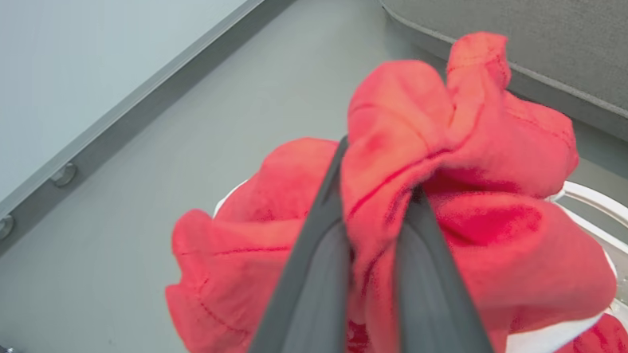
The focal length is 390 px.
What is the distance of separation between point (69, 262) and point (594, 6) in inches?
26.29

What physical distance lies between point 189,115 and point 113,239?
203mm

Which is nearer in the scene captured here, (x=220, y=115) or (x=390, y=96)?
(x=390, y=96)

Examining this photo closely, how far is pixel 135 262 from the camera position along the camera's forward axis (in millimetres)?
534

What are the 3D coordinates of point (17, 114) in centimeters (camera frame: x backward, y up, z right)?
(-47.8, 7.4, -34.6)

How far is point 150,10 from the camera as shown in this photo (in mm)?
514

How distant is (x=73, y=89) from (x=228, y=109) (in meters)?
0.200

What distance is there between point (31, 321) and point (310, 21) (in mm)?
582

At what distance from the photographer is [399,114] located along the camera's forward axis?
0.092 m

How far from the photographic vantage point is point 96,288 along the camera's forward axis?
1.744 ft

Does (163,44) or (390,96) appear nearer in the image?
(390,96)

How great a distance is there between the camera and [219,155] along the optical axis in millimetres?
578

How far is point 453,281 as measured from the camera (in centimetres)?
6.8

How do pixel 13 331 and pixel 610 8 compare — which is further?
pixel 13 331

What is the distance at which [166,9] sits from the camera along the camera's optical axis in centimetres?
52.8

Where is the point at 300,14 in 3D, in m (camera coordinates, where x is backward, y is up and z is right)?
(-0.674, 0.291, -0.025)

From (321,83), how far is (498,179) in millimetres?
518

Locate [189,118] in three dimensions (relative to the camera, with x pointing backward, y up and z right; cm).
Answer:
(-62.2, 9.2, -19.3)

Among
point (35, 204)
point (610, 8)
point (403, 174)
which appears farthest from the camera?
point (35, 204)

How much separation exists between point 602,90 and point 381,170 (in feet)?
1.233

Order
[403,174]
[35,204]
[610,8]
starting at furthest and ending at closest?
[35,204] → [610,8] → [403,174]

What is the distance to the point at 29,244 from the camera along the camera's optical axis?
23.16 inches

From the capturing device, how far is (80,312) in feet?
1.714
